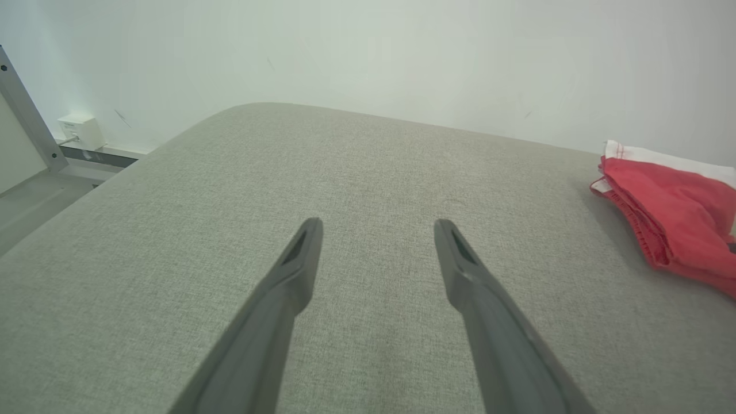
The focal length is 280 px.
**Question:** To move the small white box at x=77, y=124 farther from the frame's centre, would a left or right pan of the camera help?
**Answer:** Right

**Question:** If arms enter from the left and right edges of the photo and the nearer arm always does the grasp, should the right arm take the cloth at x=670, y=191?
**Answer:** Yes

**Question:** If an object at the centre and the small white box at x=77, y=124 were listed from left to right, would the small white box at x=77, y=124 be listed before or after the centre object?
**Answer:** Before

